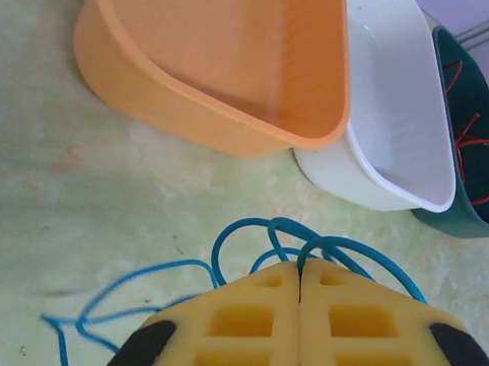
> To tow the white plastic tray at pixel 391,162 toward the nearer side edge of the picture, do you pull it right?
Yes.
> Someone sharing the camera's viewpoint is told to glance toward the white plastic tray at pixel 391,162. With 12 o'clock straight ahead, should they glance nearer 9 o'clock or 3 o'clock?
3 o'clock.
> If a marble started at the dark green plastic tray at pixel 479,223 and rolled straight toward the right edge of the photo, would it cross the photo's centre line?
No.
